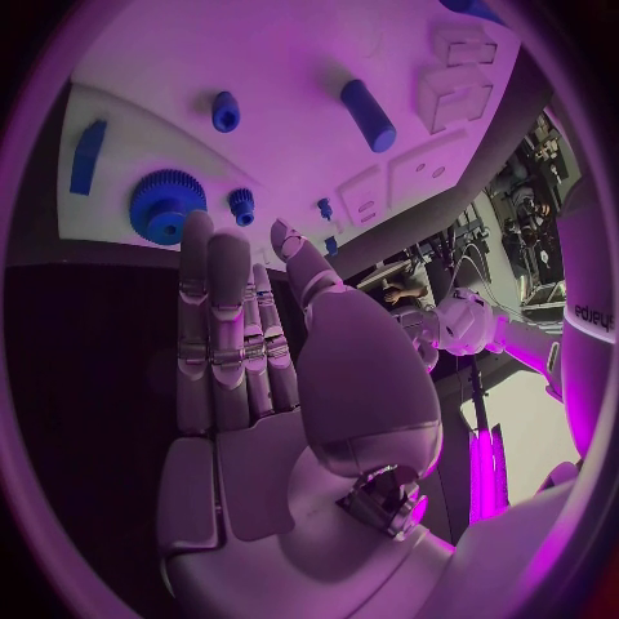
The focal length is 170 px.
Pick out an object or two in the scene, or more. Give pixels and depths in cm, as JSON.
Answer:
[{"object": "blue gear", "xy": [165, 205], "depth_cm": 8.7}]

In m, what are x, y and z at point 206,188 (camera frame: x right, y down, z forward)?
(-0.077, -0.076, 0.112)

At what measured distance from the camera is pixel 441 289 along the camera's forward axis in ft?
3.760

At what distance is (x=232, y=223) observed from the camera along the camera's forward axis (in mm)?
162

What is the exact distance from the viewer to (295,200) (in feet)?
0.564

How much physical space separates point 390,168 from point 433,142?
0.061 metres

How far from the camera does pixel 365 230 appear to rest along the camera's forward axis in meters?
0.310

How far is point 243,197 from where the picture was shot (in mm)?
128

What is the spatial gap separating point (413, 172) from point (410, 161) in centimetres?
2.3

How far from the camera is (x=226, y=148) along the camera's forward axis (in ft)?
0.289

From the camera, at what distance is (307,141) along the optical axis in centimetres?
10.7

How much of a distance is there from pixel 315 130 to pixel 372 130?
53 millimetres

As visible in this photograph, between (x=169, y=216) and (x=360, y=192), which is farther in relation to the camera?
(x=360, y=192)

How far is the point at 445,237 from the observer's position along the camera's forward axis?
647 mm

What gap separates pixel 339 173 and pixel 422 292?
1.724 metres

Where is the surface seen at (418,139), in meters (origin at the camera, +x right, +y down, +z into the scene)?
(0.121, -0.144, 0.127)

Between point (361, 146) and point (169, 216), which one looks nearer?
point (169, 216)

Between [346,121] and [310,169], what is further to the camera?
[310,169]
